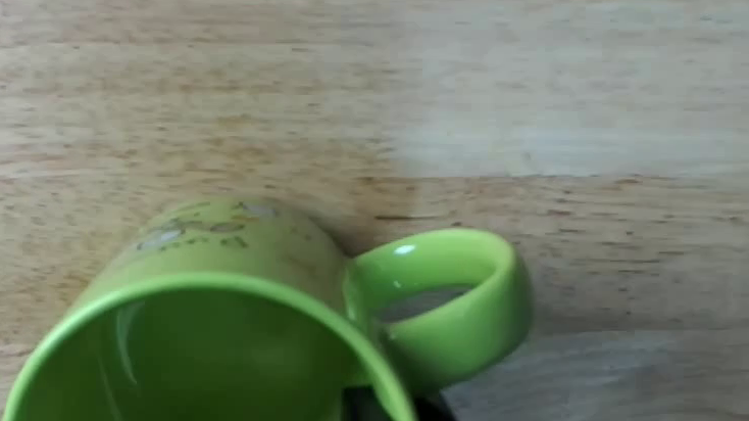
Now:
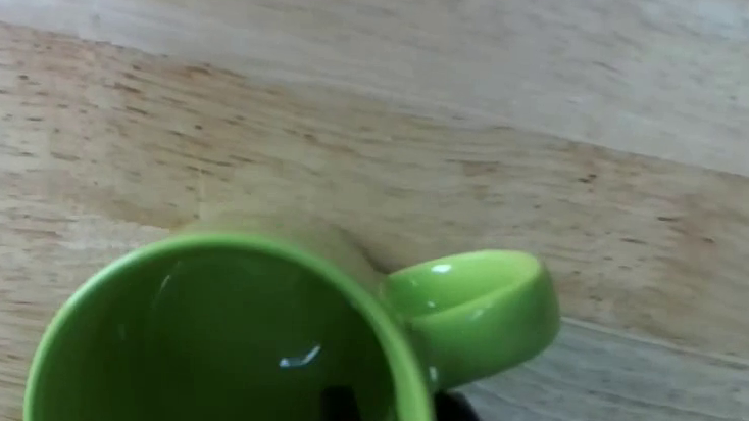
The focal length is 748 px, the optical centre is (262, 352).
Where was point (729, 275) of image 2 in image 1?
out of view
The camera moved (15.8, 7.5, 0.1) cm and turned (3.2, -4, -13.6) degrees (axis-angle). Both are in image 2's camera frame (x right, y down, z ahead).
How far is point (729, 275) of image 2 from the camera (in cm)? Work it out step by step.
In image 1: out of view, so can't triangulate
Estimated depth ≈ 22.9 cm
